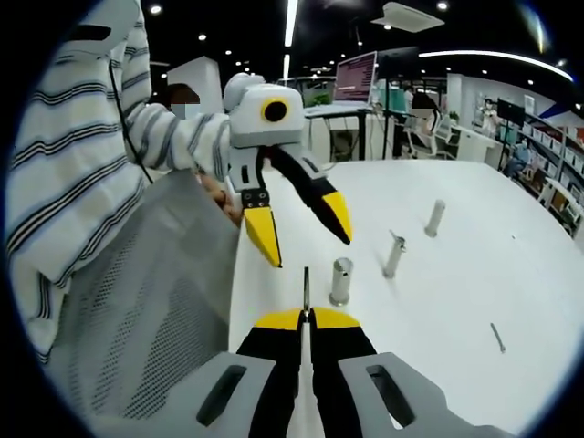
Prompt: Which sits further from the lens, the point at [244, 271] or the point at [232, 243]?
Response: the point at [232, 243]

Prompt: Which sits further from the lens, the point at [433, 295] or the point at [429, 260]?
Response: the point at [429, 260]

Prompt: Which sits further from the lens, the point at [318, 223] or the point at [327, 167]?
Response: the point at [327, 167]

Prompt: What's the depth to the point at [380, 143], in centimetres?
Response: 185.9 centimetres

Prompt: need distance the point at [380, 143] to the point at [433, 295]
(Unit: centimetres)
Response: 203.8 centimetres

